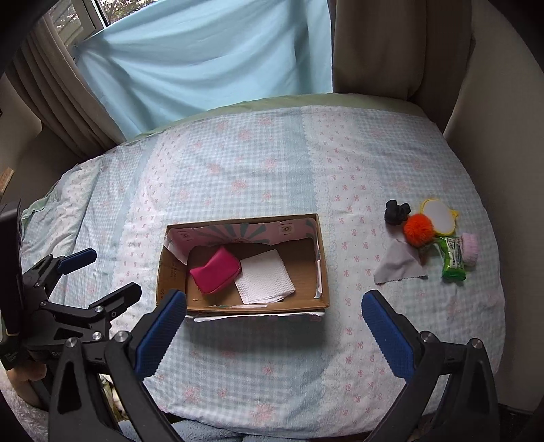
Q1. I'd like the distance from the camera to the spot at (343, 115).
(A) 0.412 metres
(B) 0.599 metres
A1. B

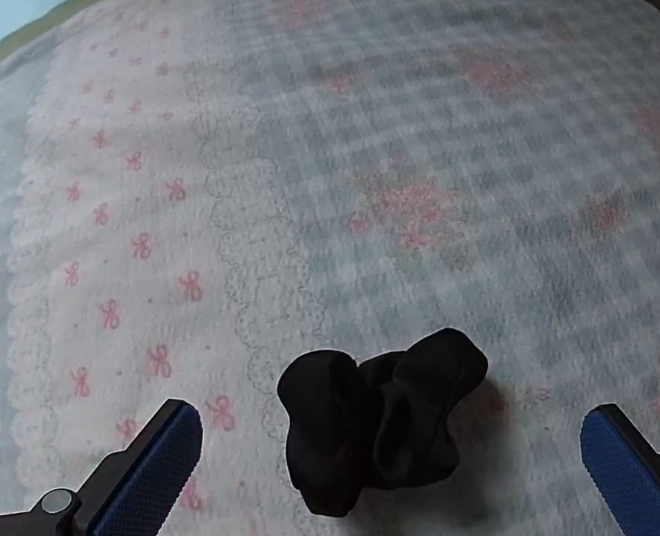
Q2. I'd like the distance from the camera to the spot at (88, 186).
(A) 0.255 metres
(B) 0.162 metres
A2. A

